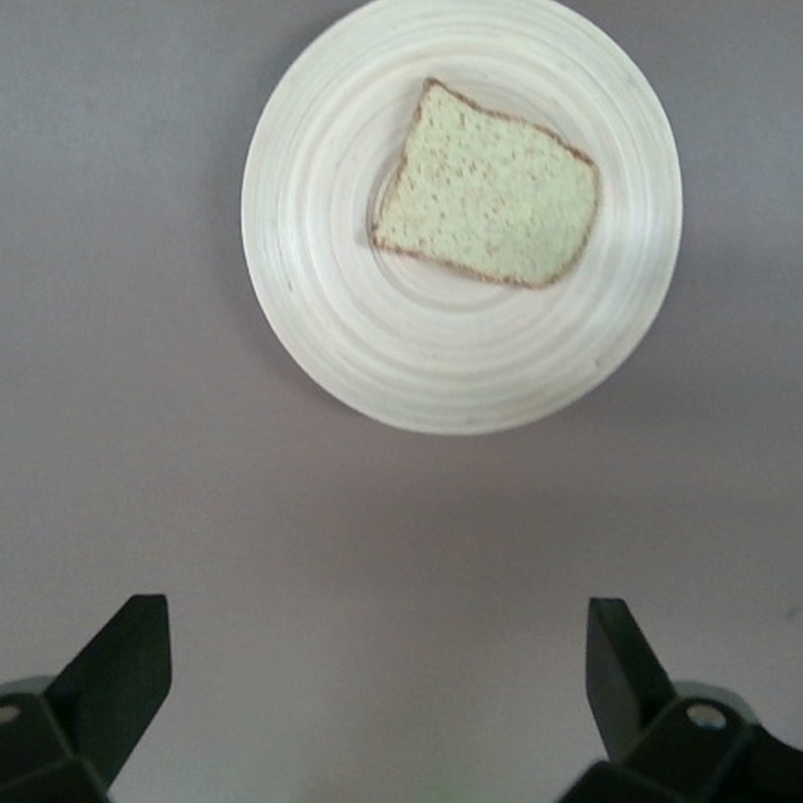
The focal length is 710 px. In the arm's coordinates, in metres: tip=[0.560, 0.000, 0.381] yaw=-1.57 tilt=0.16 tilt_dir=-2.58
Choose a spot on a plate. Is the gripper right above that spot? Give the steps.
Plate: at (430, 350)
Spot straight below the gripper: (367, 350)
Gap right in the image ≈ 0.047 m
Gap up in the image ≈ -0.003 m
Image right, in the arm's axes = (cos(yaw), sin(yaw)) = (cos(-1.57), sin(-1.57)) = (0.001, -1.000)
Image up, in the arm's axes = (-sin(yaw), cos(yaw)) = (1.000, 0.001)
Move = gap right · image right + gap up · image up = 0.047 · (0.001, -1.000) + (-0.003) · (1.000, 0.001) = (-0.003, -0.047) m
Goal = tip + move = (0.560, 0.000) + (-0.003, -0.047) = (0.557, -0.047) m
Distance to move = √((-0.003)² + (-0.047)²) = 0.047 m
Lined up (within 0.02 m)? 0.047 ≥ 0.02, so no
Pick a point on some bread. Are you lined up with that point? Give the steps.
Bread: at (492, 198)
Spot straight below the gripper: (367, 350)
Gap right in the image ≈ 0.090 m
Gap up in the image ≈ 0.106 m
Image right, in the arm's axes = (cos(yaw), sin(yaw)) = (cos(-1.57), sin(-1.57)) = (0.001, -1.000)
Image up, in the arm's axes = (-sin(yaw), cos(yaw)) = (1.000, 0.001)
Move = gap right · image right + gap up · image up = 0.090 · (0.001, -1.000) + 0.106 · (1.000, 0.001) = (0.106, -0.090) m
Goal = tip + move = (0.560, 0.000) + (0.106, -0.090) = (0.666, -0.090) m
Distance to move = √(0.106² + (-0.090)²) = 0.139 m
Lined up (within 0.02 m)? 0.139 ≥ 0.02, so no
